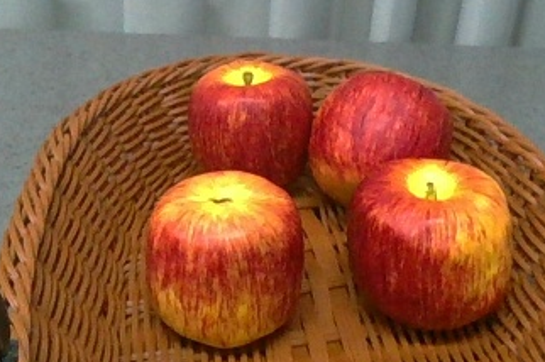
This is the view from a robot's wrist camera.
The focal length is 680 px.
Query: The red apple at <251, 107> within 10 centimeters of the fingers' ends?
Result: no
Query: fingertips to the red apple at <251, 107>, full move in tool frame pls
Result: right by 0.7 centimeters, then down by 7.7 centimeters, then forward by 22.8 centimeters
